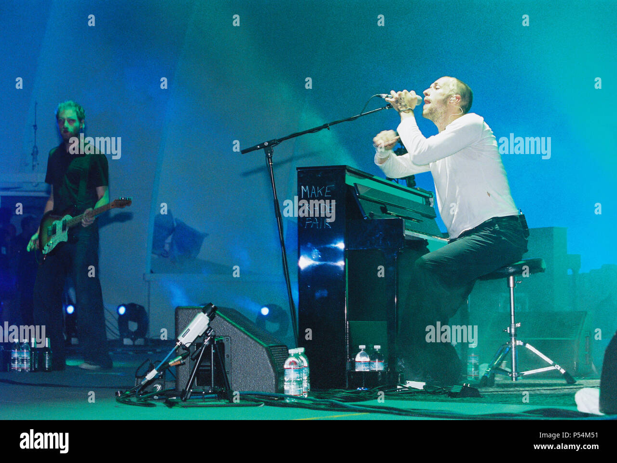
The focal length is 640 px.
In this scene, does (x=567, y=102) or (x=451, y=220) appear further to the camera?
(x=567, y=102)

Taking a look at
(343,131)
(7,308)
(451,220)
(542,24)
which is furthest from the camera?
(343,131)

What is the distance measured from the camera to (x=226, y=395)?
9.93 feet

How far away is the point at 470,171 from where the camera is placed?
3.66 m

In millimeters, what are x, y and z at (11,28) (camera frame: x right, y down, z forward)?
(-3288, -2247, 7137)

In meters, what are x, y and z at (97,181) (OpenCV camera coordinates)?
(-1.67, -0.39, 5.09)

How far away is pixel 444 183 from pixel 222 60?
14.6ft

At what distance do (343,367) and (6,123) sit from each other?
5.52 meters

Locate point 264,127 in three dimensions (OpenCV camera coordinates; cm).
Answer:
(-52, -124, 770)

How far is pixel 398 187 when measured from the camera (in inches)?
172

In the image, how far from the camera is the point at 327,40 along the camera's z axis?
714 cm

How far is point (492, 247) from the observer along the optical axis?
11.5 ft

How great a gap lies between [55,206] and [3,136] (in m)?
2.71

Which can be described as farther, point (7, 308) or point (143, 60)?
point (143, 60)

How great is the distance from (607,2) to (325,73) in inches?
114

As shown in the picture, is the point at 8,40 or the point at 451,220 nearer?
the point at 451,220

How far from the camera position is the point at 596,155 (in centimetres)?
616

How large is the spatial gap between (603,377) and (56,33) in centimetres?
684

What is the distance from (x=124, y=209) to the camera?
25.3 ft

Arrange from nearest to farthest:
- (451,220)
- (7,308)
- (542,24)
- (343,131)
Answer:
(451,220)
(7,308)
(542,24)
(343,131)

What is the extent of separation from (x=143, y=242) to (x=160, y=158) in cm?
103

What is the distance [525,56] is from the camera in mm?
6388

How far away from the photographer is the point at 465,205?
3.64 m
